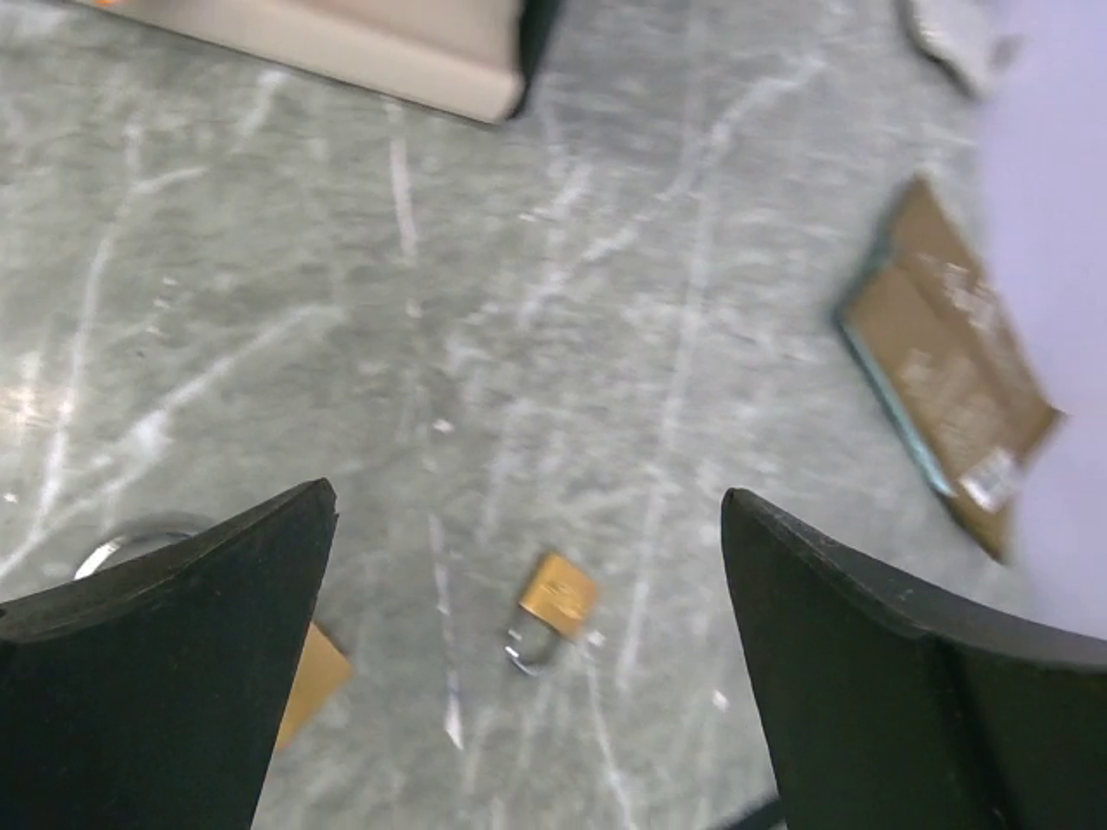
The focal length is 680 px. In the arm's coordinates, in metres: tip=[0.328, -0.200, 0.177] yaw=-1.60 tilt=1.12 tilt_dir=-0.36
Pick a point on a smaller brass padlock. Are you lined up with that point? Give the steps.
Smaller brass padlock: pixel (559, 595)
Spot straight below the gripper: (315, 502)
Error right in the image ≈ 0.118 m
Error up in the image ≈ -0.043 m
Image right, in the arm's axes = (cos(yaw), sin(yaw)) = (cos(-1.60), sin(-1.60)) = (-0.029, -1.000)
Image up, in the arm's axes = (-sin(yaw), cos(yaw)) = (1.000, -0.029)
Move = error right · image right + error up · image up = 0.118 · (-0.029, -1.000) + (-0.043) · (1.000, -0.029) = (-0.046, -0.117) m
Goal = tip + move = (0.328, -0.200) + (-0.046, -0.117) = (0.282, -0.317) m
Distance to move = √((-0.046)² + (-0.117)²) = 0.126 m
Lined up (within 0.02 m)? 0.126 ≥ 0.02, so no
